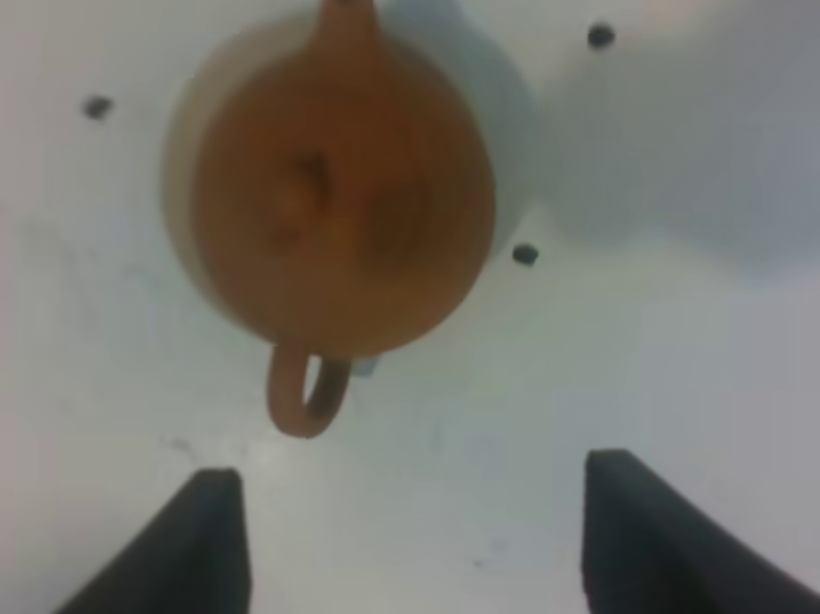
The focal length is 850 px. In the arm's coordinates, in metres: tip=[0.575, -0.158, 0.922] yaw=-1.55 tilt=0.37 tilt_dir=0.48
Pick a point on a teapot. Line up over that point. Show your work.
Teapot: pixel (344, 210)
Spot straight below the gripper: (450, 335)
Error right in the picture ≈ -0.023 m
Error up in the picture ≈ 0.041 m
Picture right, in the arm's axes = (cos(yaw), sin(yaw)) = (cos(-1.55), sin(-1.55)) = (0.021, -1.000)
Picture up, in the arm's axes = (-sin(yaw), cos(yaw)) = (1.000, 0.021)
Move = error right × picture right + error up × picture up = -0.023 × (0.021, -1.000) + 0.041 × (1.000, 0.021) = (0.041, 0.024) m
Target = tip + move = (0.575, -0.158) + (0.041, 0.024) = (0.616, -0.134) m
Length of the move = √(0.041² + 0.024²) = 0.048 m
Lined up before the move (within 0.02 m)? 0.048 ≥ 0.02, so no
